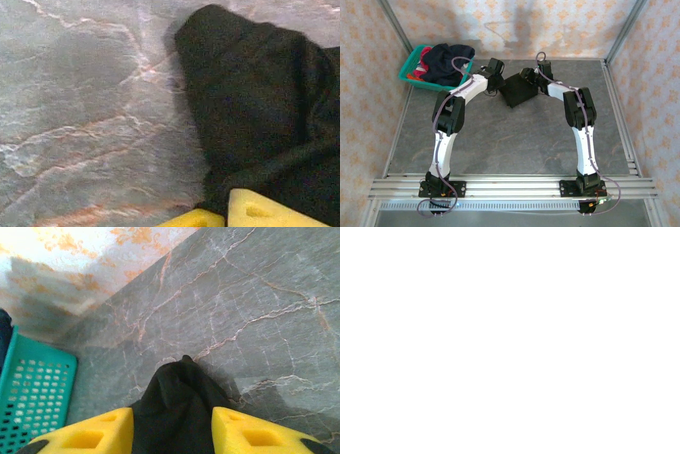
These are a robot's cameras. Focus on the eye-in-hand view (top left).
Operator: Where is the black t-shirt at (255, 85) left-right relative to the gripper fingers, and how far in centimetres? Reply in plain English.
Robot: 1.0 centimetres right, roughly.
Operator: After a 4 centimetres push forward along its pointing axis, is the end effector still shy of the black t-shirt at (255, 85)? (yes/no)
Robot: yes
